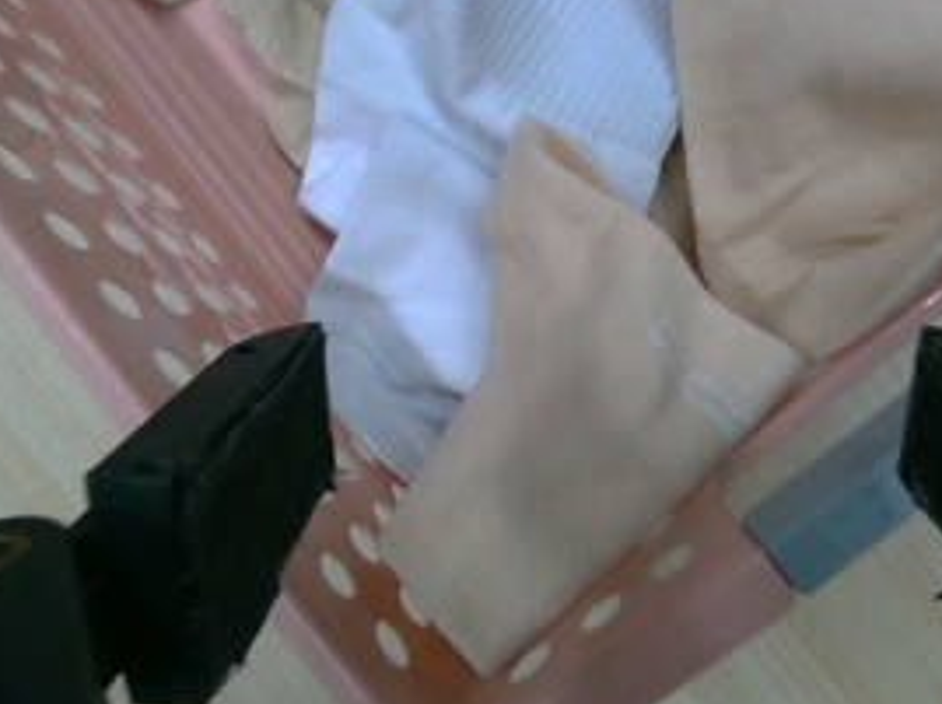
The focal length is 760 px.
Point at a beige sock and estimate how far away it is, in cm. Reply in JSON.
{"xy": [579, 464], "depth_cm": 14.9}
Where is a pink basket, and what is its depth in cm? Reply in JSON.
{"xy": [71, 232], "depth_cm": 13.2}
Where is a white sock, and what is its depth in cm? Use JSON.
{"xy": [509, 92], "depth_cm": 17.2}
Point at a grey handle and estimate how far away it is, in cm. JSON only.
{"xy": [831, 506], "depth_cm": 11.4}
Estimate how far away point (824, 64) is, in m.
0.15
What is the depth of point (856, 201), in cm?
16.8
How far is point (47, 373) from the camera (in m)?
0.20
